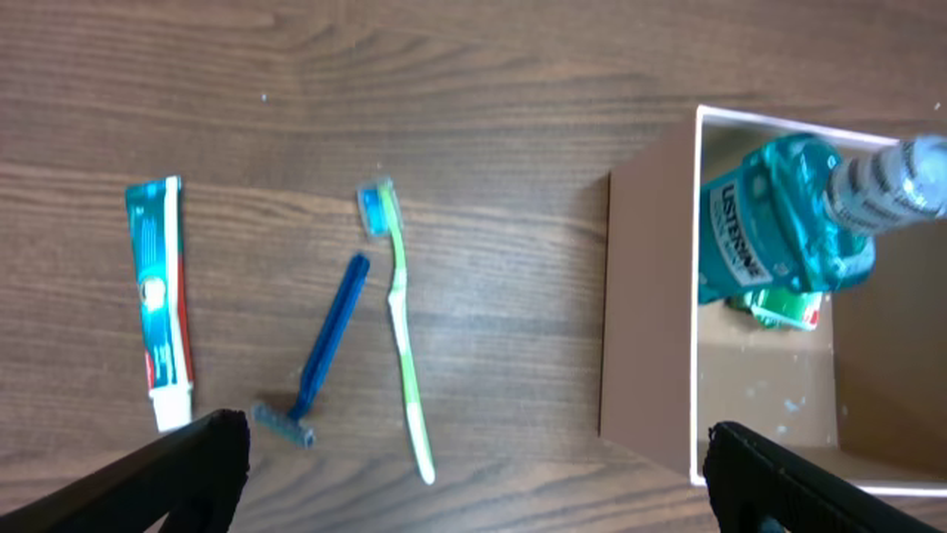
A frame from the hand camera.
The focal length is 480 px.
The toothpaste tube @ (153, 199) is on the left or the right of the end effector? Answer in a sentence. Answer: Compared with the jaws, the toothpaste tube @ (153, 199) is off to the left.
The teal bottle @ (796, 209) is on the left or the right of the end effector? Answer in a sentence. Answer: Compared with the jaws, the teal bottle @ (796, 209) is off to the right.
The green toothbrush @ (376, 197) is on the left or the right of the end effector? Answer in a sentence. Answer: Compared with the jaws, the green toothbrush @ (376, 197) is off to the left.
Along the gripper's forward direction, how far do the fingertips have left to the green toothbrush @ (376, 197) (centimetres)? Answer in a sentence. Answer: Along the gripper's pointing direction, the green toothbrush @ (376, 197) lies ahead of the fingertips by 22.3 cm.
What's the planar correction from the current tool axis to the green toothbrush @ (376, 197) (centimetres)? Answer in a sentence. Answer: Aligning the claw with the green toothbrush @ (376, 197) in the gripper's frame takes 6.2 cm left and 2.2 cm down.
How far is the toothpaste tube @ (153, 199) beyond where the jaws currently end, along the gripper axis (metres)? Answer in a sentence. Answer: To be level with the toothpaste tube @ (153, 199), the gripper must still advance 0.199 m.
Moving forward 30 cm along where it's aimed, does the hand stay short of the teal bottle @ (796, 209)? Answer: No.
